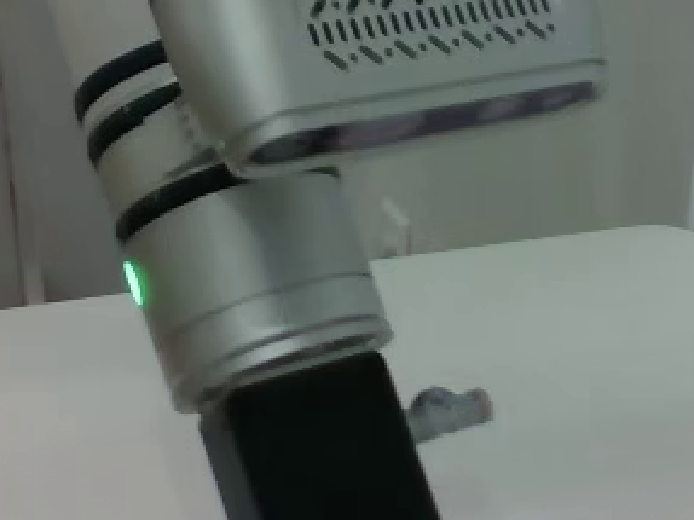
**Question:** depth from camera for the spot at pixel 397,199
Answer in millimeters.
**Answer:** The depth is 1663 millimeters.

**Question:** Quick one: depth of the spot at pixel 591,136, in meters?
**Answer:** Somewhere near 1.255 meters.

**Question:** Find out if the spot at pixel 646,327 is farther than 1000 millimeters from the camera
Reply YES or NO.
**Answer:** NO.

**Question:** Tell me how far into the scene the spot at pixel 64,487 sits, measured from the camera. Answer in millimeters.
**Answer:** Somewhere near 598 millimeters.

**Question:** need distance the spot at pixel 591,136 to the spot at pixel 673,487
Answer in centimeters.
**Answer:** roughly 69.2 centimeters

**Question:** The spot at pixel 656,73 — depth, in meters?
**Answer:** The spot at pixel 656,73 sits about 1.151 meters away.

